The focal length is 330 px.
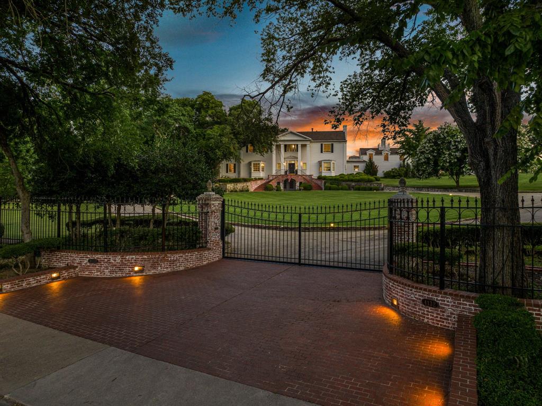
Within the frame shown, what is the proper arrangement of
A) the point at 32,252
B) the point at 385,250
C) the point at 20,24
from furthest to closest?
the point at 385,250
the point at 32,252
the point at 20,24

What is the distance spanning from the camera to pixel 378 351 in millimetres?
4996

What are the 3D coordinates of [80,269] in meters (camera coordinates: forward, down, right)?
(9.91, 2.01, -5.78)

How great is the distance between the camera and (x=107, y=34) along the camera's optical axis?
9.41m

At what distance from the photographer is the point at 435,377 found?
4.31m

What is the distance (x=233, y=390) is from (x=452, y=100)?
456cm

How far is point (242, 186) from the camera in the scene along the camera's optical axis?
148 feet

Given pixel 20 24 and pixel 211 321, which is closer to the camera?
pixel 211 321

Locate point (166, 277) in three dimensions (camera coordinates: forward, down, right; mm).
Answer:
(9656, 2205, -3073)

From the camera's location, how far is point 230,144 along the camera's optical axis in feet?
125

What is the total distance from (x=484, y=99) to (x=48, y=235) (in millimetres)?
13836

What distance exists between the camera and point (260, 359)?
479 centimetres

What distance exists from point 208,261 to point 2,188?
35.6 feet

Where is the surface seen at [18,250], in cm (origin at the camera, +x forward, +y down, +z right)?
(944, 136, -730)

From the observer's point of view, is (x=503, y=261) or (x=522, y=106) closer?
(x=522, y=106)

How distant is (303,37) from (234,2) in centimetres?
228

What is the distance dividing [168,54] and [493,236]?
10244 mm

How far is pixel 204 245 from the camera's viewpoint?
37.8ft

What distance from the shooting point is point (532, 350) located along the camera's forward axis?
4305 mm

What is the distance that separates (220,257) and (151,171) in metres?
4.63

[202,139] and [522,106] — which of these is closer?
[522,106]

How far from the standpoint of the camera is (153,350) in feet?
16.8

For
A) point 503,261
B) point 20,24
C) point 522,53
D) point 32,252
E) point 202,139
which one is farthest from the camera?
point 202,139
